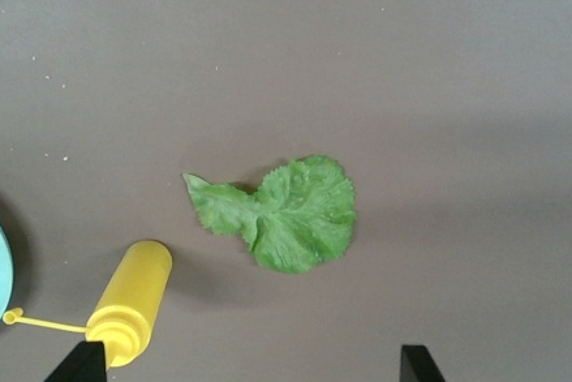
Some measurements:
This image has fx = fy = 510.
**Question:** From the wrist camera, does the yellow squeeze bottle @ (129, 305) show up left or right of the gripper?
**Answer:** Left

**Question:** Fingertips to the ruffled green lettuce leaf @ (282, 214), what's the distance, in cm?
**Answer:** ~32.3 centimeters

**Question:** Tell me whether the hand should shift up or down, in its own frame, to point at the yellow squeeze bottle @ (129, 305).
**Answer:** Down

